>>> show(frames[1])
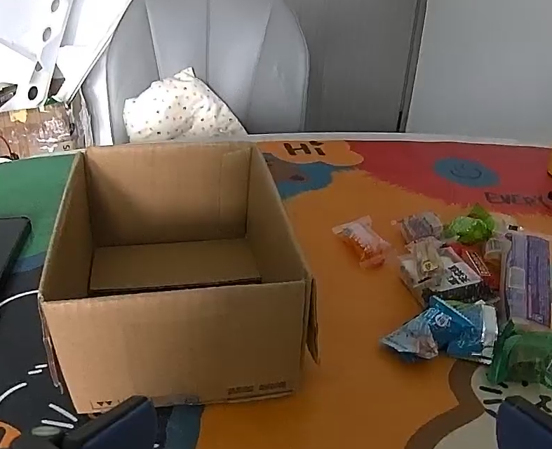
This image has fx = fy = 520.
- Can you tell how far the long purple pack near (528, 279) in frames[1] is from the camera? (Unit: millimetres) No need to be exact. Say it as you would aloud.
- four hundred seven millimetres
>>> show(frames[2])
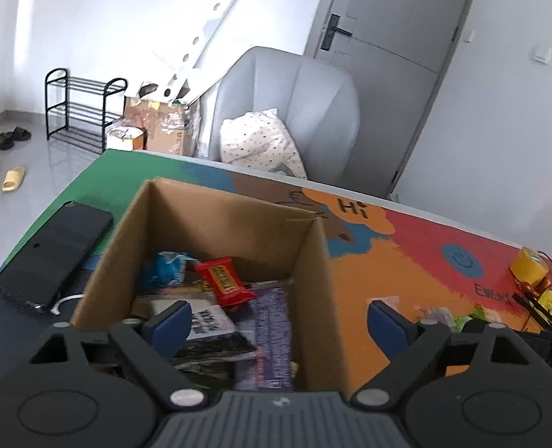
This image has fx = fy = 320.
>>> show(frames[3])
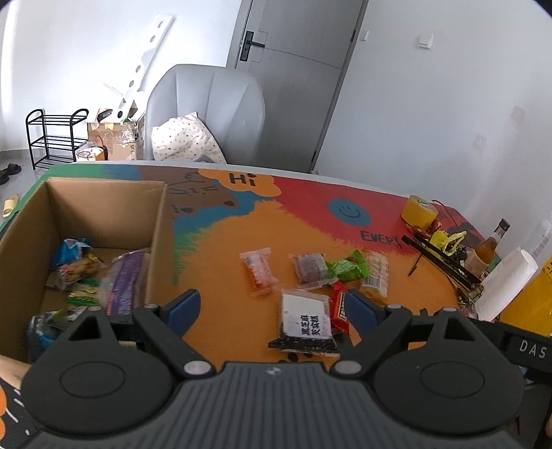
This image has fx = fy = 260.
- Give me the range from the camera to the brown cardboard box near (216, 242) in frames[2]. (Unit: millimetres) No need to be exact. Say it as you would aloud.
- two hundred ninety-one millimetres
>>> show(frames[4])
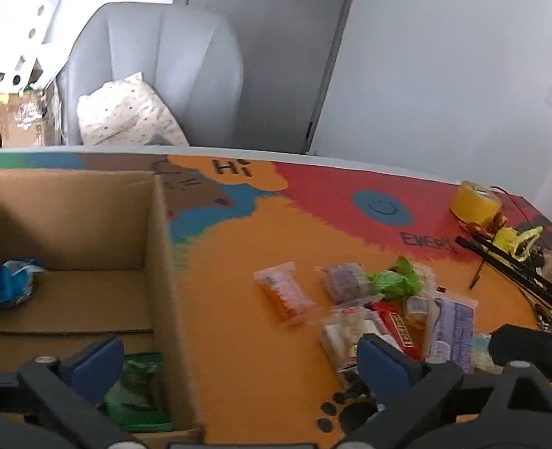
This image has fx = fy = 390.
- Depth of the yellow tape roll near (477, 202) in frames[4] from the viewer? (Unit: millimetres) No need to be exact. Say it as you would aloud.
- five hundred sixty-six millimetres
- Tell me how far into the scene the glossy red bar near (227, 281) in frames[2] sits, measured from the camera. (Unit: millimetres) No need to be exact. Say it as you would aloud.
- two hundred fifty-eight millimetres
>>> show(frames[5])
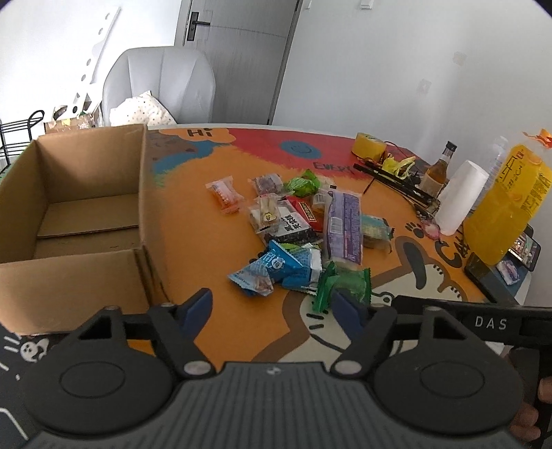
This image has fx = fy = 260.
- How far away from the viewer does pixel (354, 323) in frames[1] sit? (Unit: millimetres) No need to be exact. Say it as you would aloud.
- four hundred six millimetres
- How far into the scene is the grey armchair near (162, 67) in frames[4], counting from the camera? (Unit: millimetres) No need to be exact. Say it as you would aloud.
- nine hundred eighty-two millimetres
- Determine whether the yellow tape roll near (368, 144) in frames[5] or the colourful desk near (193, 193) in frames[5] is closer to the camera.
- the colourful desk
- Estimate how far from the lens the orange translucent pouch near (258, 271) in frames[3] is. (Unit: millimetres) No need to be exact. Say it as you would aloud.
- two hundred ninety-three millimetres
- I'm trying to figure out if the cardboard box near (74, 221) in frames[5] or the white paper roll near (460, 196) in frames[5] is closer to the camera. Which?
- the cardboard box
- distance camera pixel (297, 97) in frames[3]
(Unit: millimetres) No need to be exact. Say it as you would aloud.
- one thousand seven hundred forty-seven millimetres
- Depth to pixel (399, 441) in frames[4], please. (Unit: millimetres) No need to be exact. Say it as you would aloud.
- sixty-two millimetres
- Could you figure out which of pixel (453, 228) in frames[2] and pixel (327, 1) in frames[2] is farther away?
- pixel (327, 1) in frames[2]
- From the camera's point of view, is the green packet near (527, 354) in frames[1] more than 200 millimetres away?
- yes
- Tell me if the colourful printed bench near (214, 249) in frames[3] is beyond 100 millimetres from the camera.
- yes
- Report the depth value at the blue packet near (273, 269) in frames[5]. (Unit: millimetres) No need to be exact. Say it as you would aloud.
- two hundred thirty-three millimetres
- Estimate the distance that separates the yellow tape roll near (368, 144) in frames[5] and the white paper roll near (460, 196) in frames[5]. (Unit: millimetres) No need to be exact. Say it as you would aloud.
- two hundred sixty-three millimetres
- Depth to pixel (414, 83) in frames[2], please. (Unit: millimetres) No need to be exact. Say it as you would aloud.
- one thousand six hundred ninety-eight millimetres
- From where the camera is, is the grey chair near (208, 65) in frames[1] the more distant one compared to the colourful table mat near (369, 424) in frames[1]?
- yes
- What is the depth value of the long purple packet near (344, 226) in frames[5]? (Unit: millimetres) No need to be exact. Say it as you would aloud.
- two hundred ninety-six millimetres
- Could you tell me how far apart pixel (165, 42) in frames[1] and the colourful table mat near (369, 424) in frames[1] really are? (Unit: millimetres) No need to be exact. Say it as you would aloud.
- one thousand sixty-six millimetres
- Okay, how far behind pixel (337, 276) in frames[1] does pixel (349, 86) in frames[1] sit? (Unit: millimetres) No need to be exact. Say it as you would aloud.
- one thousand seven hundred forty-six millimetres
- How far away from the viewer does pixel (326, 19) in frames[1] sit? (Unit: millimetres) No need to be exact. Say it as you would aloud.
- two thousand thirty-seven millimetres
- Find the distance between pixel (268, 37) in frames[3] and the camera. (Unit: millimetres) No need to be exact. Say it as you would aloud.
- one thousand four hundred eleven millimetres
